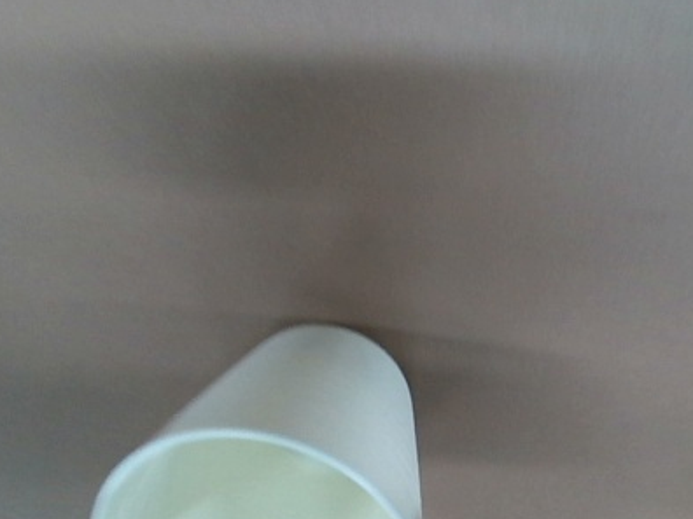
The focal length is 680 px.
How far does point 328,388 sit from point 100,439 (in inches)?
4.62

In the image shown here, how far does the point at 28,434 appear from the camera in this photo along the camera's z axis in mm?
245

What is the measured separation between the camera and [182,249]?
0.214 m

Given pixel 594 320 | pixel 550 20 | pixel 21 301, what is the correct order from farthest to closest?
pixel 21 301
pixel 594 320
pixel 550 20

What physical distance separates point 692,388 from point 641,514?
4.9cm

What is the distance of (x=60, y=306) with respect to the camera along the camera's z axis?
0.745 feet

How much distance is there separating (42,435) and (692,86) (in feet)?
0.780

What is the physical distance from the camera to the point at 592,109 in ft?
0.595

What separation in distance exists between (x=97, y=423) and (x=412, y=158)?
0.474ft

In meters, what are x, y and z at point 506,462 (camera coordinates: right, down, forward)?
(0.053, 0.067, 0.217)

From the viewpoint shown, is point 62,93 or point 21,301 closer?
point 62,93

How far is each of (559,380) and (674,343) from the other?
36 mm

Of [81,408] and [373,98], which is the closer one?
[373,98]

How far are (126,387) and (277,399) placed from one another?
99 mm

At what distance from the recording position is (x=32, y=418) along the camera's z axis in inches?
9.57

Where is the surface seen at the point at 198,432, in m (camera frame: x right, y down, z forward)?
(-0.030, 0.036, 0.139)

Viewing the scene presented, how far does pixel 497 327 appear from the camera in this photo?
0.668ft

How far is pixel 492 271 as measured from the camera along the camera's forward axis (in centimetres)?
19.9

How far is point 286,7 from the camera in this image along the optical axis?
188 mm

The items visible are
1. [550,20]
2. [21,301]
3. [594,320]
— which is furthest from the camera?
[21,301]

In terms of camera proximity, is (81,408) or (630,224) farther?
(81,408)

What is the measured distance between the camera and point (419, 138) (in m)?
0.192

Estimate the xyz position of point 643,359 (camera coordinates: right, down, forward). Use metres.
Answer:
(0.090, 0.030, 0.199)
